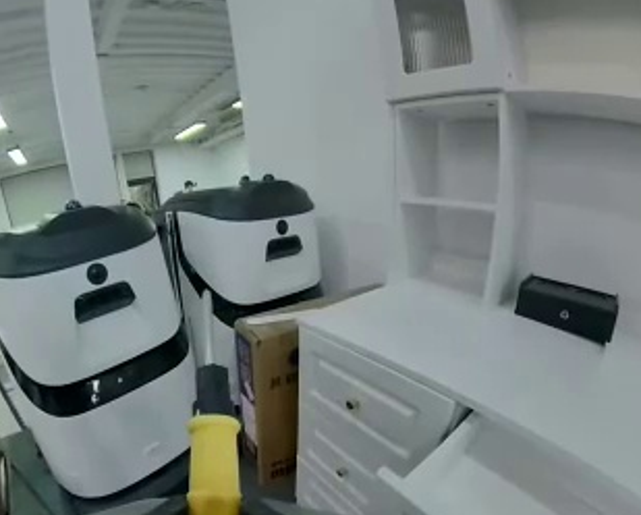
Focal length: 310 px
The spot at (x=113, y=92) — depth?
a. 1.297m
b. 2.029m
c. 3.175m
c
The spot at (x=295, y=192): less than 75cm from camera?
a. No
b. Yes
a
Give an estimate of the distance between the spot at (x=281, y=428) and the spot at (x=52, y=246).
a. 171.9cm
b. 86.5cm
b
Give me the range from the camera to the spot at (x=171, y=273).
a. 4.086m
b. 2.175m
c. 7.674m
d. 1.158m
d
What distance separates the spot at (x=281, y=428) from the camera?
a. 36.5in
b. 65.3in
a
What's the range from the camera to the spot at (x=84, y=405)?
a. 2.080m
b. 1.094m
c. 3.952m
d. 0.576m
d
